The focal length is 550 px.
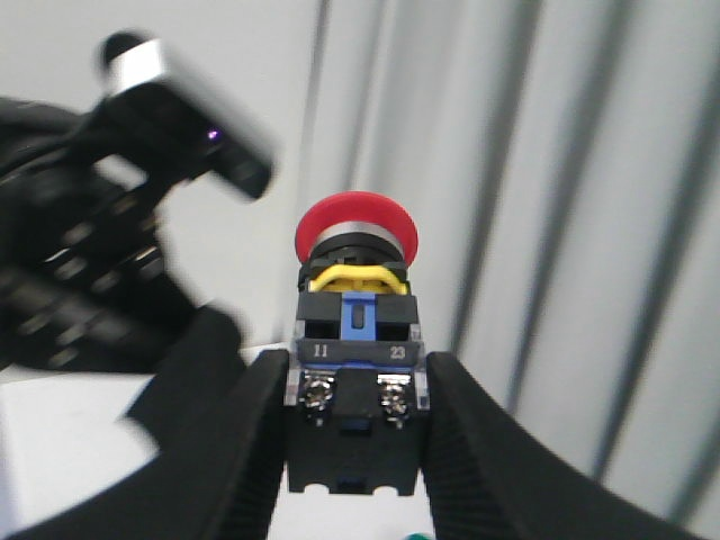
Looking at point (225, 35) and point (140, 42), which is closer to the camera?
point (140, 42)

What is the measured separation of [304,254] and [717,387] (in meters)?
0.48

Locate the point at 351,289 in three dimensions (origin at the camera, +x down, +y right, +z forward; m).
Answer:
(0.008, -0.001, 0.142)

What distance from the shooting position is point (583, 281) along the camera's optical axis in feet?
1.88

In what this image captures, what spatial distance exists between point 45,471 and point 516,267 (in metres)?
0.63

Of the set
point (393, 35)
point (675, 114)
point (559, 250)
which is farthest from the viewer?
point (393, 35)

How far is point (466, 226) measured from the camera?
0.71 metres

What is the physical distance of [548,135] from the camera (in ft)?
1.92

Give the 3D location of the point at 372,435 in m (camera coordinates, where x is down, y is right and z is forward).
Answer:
(0.032, 0.003, 0.100)

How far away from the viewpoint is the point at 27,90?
28.91 inches

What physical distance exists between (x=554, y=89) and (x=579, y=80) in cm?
2.6

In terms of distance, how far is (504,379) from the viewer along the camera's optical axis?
0.66m

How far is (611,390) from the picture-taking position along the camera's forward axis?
569mm

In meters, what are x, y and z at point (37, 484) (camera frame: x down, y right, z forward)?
(0.275, -0.386, 0.677)

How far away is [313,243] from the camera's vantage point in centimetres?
16.6

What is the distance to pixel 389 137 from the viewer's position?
82.7 cm

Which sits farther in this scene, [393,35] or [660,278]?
[393,35]

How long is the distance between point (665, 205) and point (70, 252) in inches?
19.41

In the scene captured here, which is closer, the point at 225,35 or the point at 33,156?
the point at 33,156

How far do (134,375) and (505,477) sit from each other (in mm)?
211

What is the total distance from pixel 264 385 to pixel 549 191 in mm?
556

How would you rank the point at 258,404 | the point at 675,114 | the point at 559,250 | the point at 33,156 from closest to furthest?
the point at 258,404, the point at 33,156, the point at 675,114, the point at 559,250

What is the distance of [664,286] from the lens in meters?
0.53
